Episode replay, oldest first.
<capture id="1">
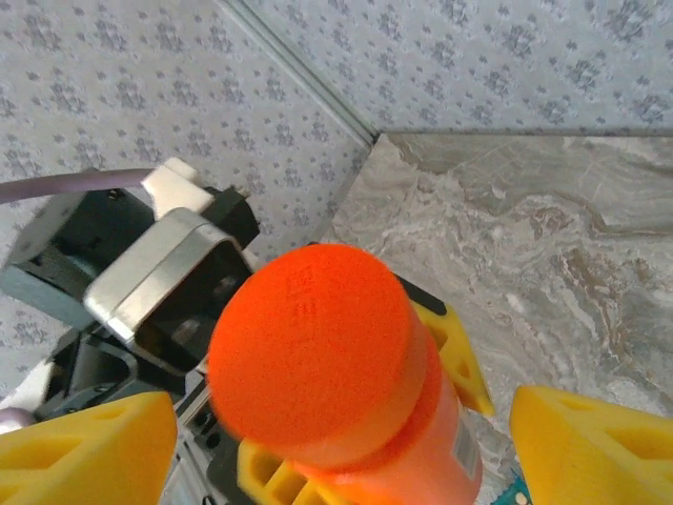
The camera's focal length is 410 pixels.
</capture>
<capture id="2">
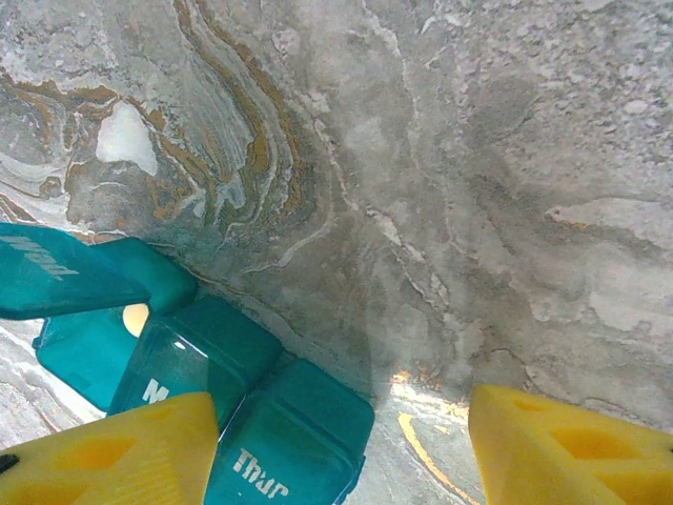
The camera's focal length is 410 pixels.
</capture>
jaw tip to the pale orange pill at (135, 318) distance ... 60 millimeters
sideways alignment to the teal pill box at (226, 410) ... left 26 millimeters
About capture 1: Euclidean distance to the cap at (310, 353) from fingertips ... 19 millimeters
